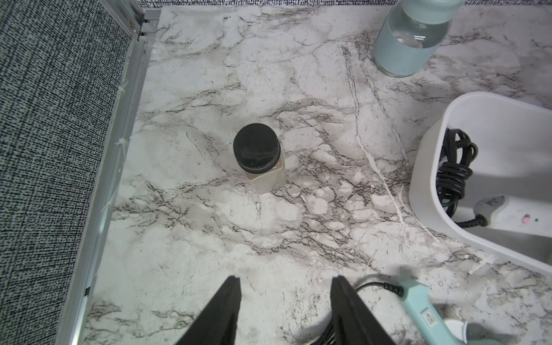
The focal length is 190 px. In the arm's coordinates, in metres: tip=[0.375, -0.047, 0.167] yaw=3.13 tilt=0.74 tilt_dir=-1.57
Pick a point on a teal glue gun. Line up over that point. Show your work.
Teal glue gun: at (438, 329)
Going straight down, the gripper lands at: (283, 252)
Gap right in the image: about 0.166 m
Gap up in the image: about -0.072 m
Image right, in the arm's axes = (cos(yaw), sin(yaw)) = (cos(3.13), sin(3.13)) = (-1.000, 0.012)
Image up, in the arm's axes = (-sin(yaw), cos(yaw)) = (-0.012, -1.000)
Move = gap right * image right + gap up * image up = 0.166 * (-1.000, 0.012) + (-0.072) * (-0.012, -1.000) = (-0.165, 0.074) m
Target = tip + move = (0.375, -0.047) + (-0.165, 0.074) = (0.210, 0.027) m
Length of the move = sqrt((-0.165)^2 + 0.074^2) = 0.181 m
Lined up before moving (within 0.02 m)? 0.181 >= 0.02, so no
